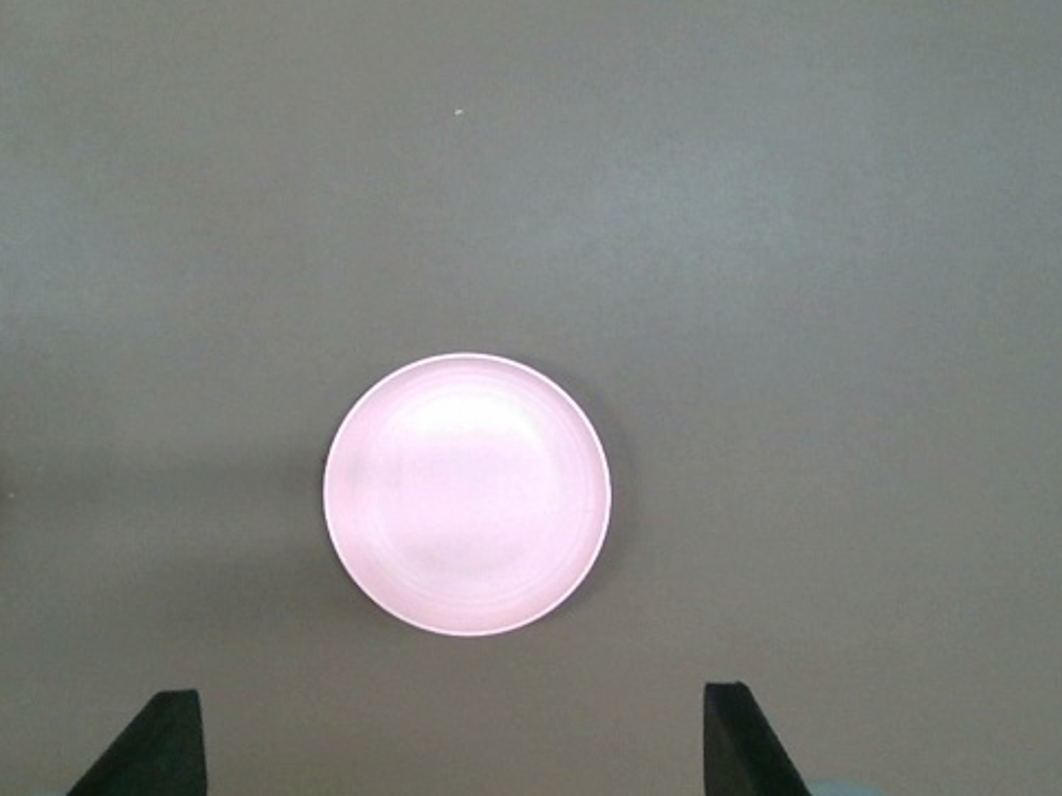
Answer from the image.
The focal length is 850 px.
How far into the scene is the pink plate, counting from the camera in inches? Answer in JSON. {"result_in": 23.6}
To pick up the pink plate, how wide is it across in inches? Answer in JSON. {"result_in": 7.7}
